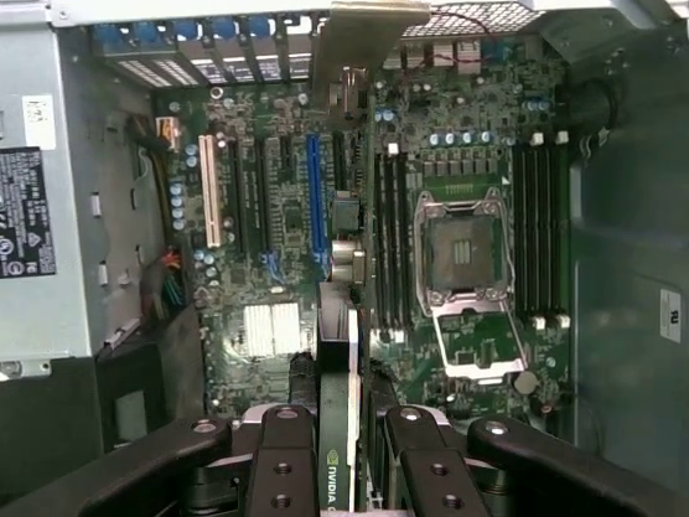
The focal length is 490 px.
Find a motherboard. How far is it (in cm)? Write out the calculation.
Location: (470, 336)
Endpoints: (176, 246), (567, 224)
Apparent size = √((567 − 176)² + (246 − 224)²) = 392 px
Real size ≈ 31.4 cm
Distance from the camera = focal length × real size ÷ apparent size = 490 × 31.4 ÷ 392 = 39.2 cm
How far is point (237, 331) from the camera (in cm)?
39.6
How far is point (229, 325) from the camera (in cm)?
39.5
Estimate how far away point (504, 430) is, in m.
0.098
